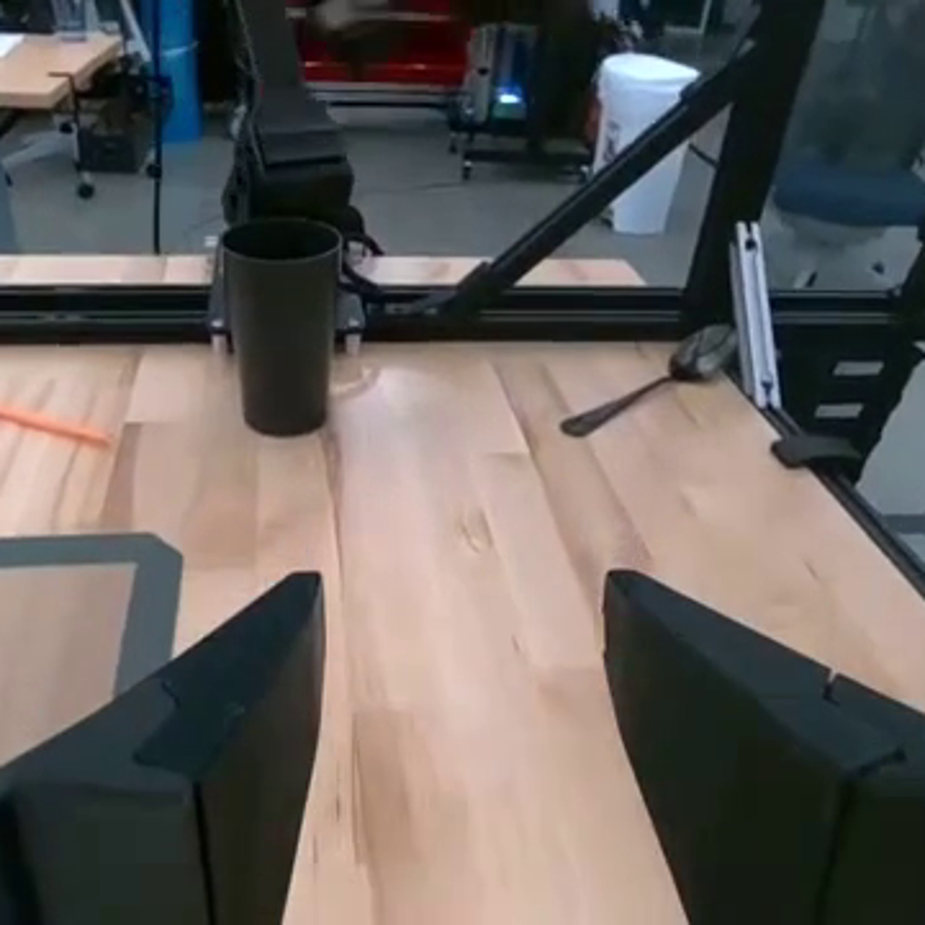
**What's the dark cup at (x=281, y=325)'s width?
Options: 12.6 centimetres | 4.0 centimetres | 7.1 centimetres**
7.1 centimetres

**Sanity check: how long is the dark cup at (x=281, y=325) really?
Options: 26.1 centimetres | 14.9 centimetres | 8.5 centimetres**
14.9 centimetres

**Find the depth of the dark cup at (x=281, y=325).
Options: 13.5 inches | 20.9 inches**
20.9 inches

